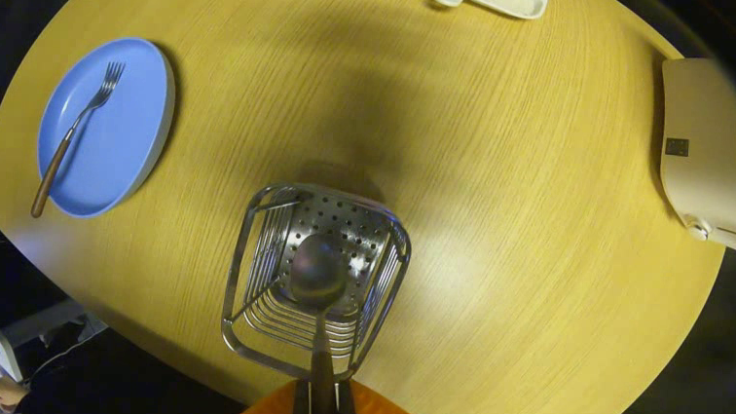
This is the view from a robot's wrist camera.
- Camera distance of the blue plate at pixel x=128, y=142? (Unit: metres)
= 0.222
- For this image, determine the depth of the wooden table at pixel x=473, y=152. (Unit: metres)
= 0.223
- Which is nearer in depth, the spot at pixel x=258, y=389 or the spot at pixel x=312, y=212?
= spot at pixel x=312, y=212
